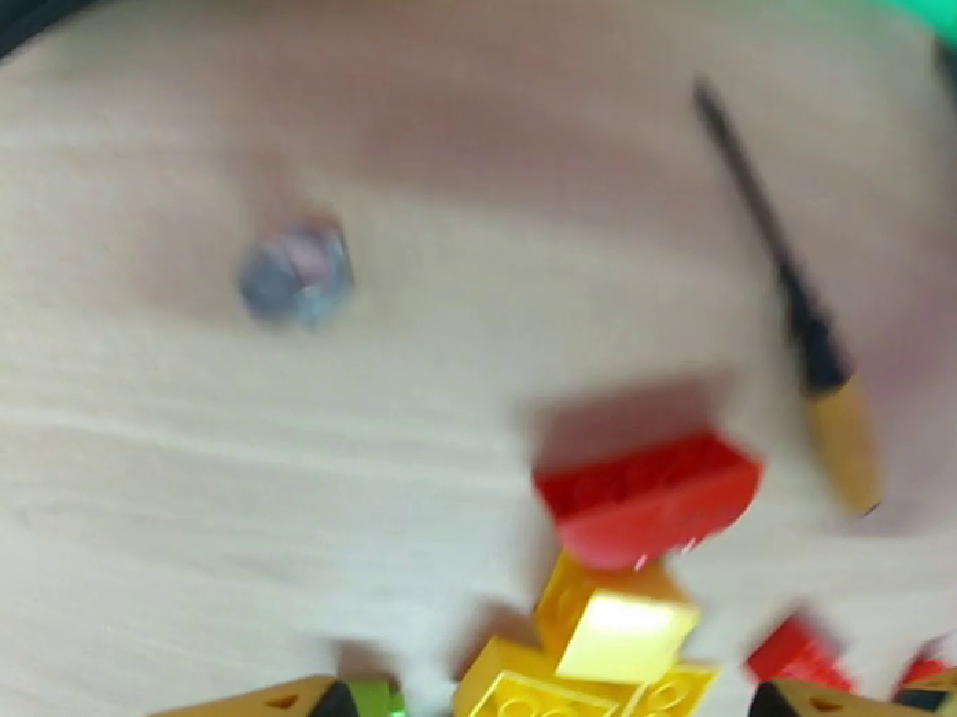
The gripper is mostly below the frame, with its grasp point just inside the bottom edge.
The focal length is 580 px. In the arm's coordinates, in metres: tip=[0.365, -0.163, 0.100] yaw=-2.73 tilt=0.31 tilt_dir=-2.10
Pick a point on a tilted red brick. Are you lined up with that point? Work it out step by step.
Tilted red brick: at (646, 496)
Going straight down, the gripper lands at: (476, 502)
Offset right in the image: about 0.042 m
Offset up in the image: about 0.010 m
Image right, in the arm's axes = (cos(yaw), sin(yaw)) = (cos(-2.73), sin(-2.73)) = (-0.916, -0.400)
Image up, in the arm's axes = (-sin(yaw), cos(yaw)) = (0.400, -0.916)
Move = offset right * image right + offset up * image up = 0.042 * (-0.916, -0.400) + 0.010 * (0.400, -0.916) = (-0.034, -0.026) m
New position = tip + move = (0.365, -0.163) + (-0.034, -0.026) = (0.331, -0.189) m
Distance to move = sqrt((-0.034)^2 + (-0.026)^2) = 0.043 m
Lined up (within 0.02 m)? 0.043 >= 0.02, so no
